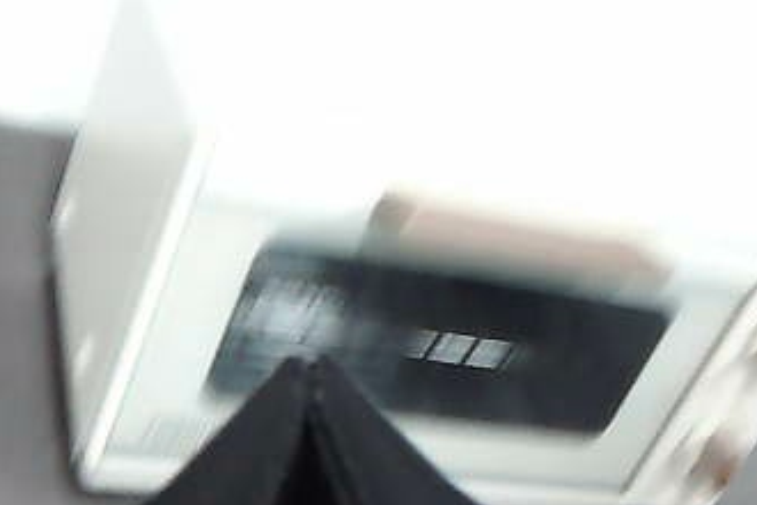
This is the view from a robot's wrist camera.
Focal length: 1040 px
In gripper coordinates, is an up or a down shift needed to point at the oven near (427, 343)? Down
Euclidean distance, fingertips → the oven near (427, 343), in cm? Approx. 35.4 cm
